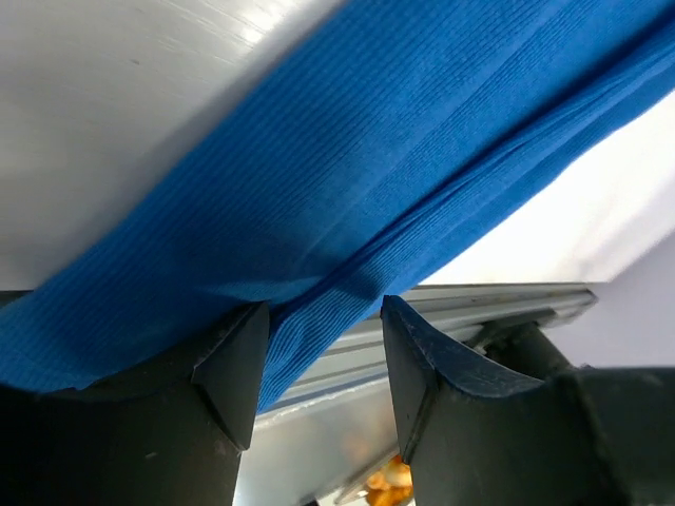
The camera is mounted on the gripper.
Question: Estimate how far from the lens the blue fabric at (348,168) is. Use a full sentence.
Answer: The distance between the camera and the blue fabric at (348,168) comes out to 11.2 cm.

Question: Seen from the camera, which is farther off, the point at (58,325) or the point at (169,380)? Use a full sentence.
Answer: Checking the point at (58,325) against the point at (169,380), the farther from the camera turns out to be the point at (58,325).

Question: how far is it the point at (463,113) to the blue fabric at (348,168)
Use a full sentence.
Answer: The 3D distance between the point at (463,113) and the blue fabric at (348,168) comes to 4.0 cm.

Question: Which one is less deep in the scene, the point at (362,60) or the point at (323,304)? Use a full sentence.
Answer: Between the point at (362,60) and the point at (323,304), the lens is nearest to the point at (362,60).

